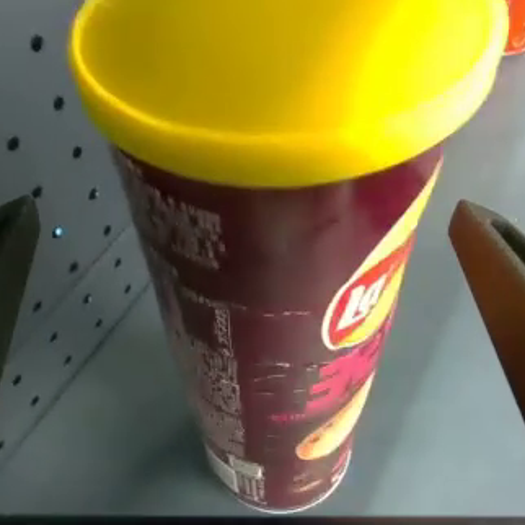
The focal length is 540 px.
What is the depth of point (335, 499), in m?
0.227
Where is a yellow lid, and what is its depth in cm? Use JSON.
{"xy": [286, 57], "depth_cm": 8.2}
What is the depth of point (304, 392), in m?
0.136
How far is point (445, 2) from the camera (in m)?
0.086
